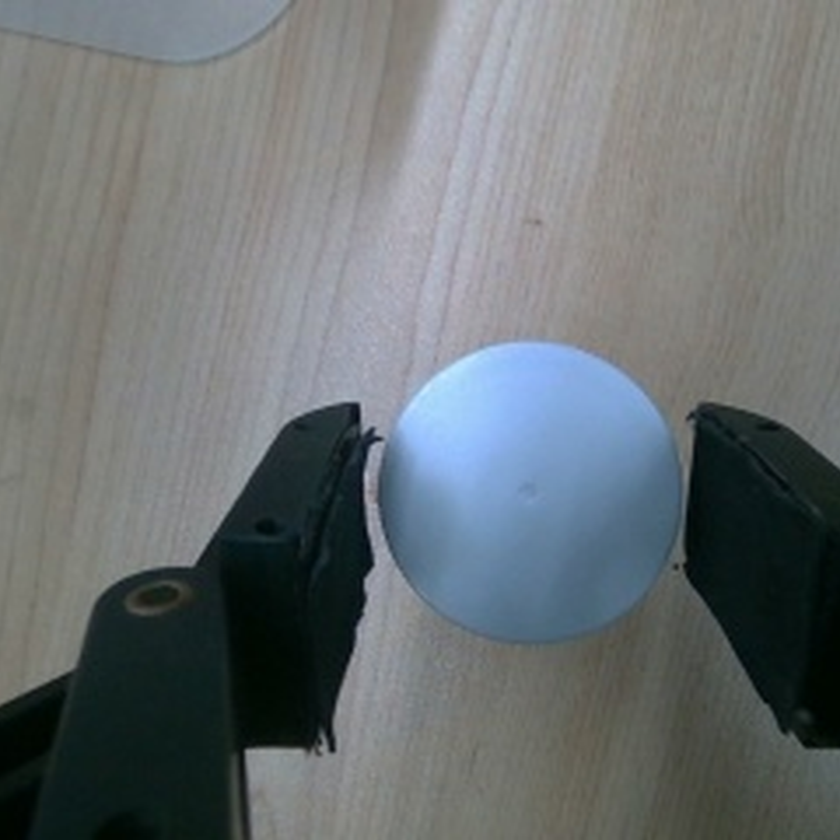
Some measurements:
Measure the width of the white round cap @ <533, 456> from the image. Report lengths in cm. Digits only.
3.3
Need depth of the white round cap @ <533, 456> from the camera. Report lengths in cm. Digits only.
8.4
